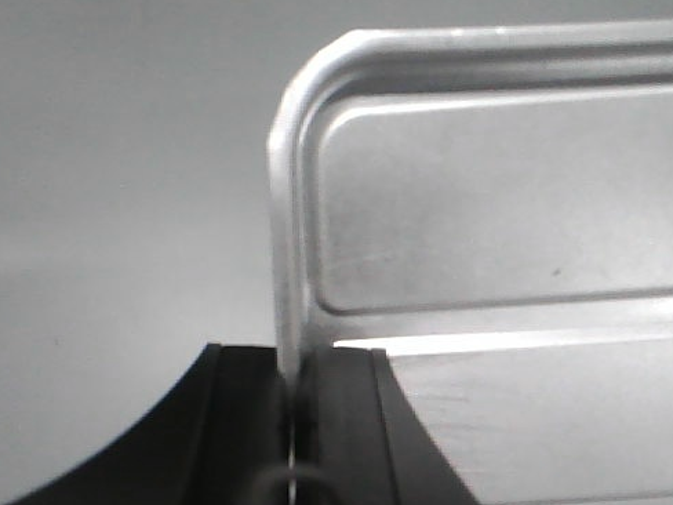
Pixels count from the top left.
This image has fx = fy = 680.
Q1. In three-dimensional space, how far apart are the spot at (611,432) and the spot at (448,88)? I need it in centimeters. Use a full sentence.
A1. A string stretched from the spot at (611,432) to the spot at (448,88) would measure 8.1 cm.

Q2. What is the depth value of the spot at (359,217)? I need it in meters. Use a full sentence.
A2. Along the camera's viewing axis, the spot at (359,217) is 0.128 m out.

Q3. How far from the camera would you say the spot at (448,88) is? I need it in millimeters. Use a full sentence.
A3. From the viewpoint of this photo, the spot at (448,88) is 127 mm away.

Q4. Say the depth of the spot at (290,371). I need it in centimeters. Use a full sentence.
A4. The range from the camera to the spot at (290,371) is 11.0 cm.

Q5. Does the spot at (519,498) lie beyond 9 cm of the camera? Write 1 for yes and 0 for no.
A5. 1

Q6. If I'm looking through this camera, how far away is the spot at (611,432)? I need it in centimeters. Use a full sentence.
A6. The spot at (611,432) has a depth from the camera of 15.0 cm.

